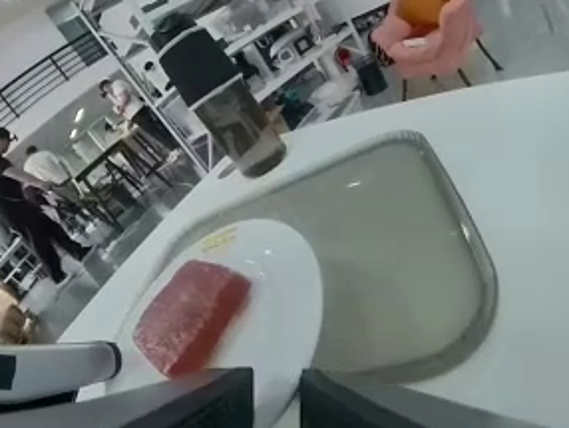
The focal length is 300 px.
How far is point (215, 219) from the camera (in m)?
0.419
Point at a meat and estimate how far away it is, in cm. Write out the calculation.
Pixel: (191, 315)
Edges: (156, 367), (223, 267)
Apparent size = √((223 - 156)² + (367 - 267)²) = 120 px
Physical size ≈ 5.9 cm
Depth = focal length · physical size / apparent size = 300 · 5.9 / 120 = 14.8 cm
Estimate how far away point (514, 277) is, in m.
0.142
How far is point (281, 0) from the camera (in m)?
2.138
